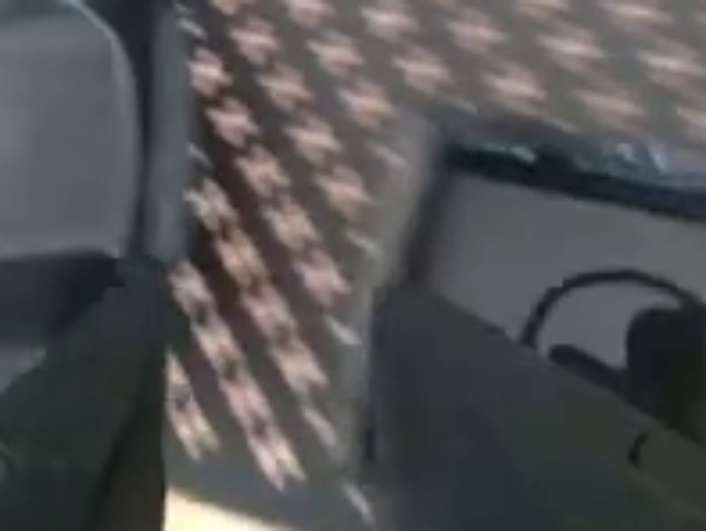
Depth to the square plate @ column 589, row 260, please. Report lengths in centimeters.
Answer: 18.5 centimeters
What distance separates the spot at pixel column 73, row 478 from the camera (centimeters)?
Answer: 6.7 centimeters
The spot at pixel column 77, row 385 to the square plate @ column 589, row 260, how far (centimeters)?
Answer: 11.8 centimeters
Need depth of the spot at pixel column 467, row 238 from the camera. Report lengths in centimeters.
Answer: 18.9 centimeters
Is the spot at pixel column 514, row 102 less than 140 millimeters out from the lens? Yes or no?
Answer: no
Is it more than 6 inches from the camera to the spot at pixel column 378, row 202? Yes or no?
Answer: yes
